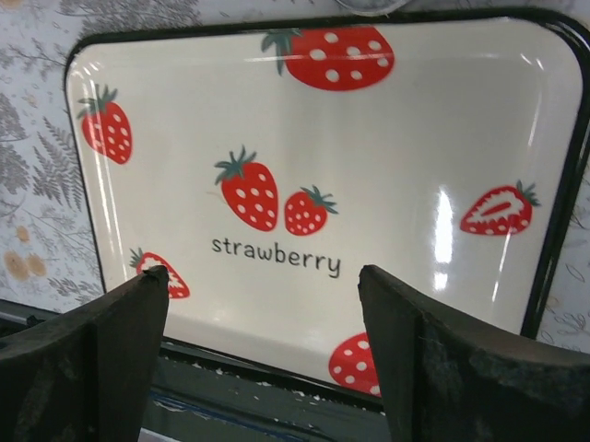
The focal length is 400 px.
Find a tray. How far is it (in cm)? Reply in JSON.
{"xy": [306, 149], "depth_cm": 27.0}
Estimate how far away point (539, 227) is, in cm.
22.8
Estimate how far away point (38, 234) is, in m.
0.43
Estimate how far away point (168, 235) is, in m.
0.35
